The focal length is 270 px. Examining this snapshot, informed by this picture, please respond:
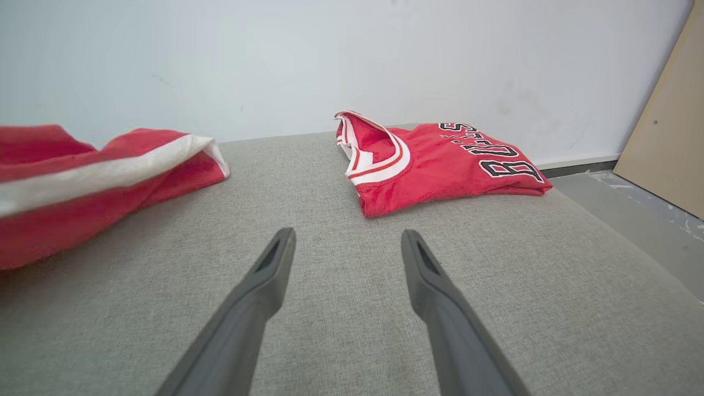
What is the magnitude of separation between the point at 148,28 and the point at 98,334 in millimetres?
624

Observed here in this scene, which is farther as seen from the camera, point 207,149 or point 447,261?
point 207,149

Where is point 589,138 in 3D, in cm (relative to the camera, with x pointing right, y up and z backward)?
(81.3, 19.9, -87.9)

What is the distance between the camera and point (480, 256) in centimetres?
21.1

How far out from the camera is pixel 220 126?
66.5 cm

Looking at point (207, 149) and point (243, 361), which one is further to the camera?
point (207, 149)

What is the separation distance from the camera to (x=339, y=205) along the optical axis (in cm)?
25.7

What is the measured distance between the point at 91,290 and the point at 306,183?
0.192 meters

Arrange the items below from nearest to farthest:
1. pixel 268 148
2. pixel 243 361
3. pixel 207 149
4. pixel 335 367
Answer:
pixel 243 361, pixel 335 367, pixel 207 149, pixel 268 148

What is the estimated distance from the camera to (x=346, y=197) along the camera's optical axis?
26.7cm

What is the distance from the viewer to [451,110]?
2.441 feet

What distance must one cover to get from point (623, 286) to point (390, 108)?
24.07 inches

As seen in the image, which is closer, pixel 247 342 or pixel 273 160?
pixel 247 342

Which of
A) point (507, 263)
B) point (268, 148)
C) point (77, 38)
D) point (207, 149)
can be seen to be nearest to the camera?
point (507, 263)

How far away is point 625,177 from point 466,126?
3.198 ft

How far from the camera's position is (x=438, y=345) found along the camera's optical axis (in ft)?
0.236

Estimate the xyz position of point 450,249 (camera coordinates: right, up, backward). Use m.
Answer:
(0.081, -0.042, -0.215)

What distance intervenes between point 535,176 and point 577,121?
0.798 meters

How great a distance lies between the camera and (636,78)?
769 mm

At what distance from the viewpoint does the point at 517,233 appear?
0.758ft

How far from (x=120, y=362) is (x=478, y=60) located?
834 millimetres

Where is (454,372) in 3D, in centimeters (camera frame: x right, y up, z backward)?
(2.5, -4.1, -6.2)

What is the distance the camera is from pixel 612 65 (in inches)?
28.78
